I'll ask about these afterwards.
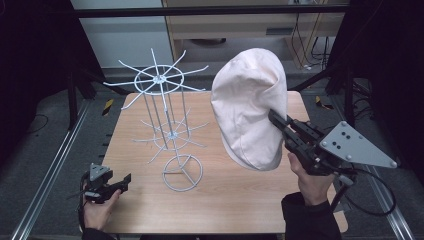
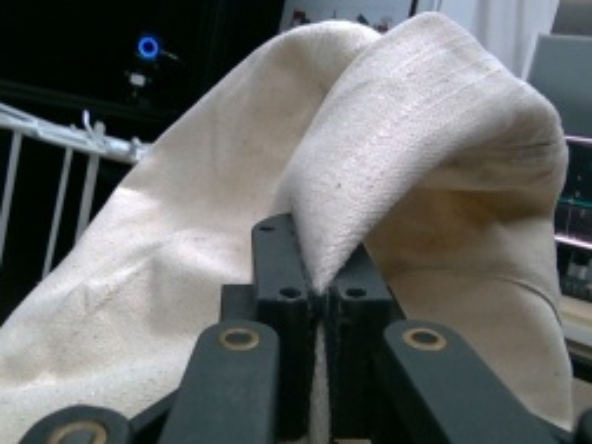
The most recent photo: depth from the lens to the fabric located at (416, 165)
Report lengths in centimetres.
Somewhere near 10.2 cm.
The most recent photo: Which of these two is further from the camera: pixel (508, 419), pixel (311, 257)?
It's pixel (311, 257).
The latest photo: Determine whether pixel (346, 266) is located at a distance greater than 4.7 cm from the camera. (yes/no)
yes
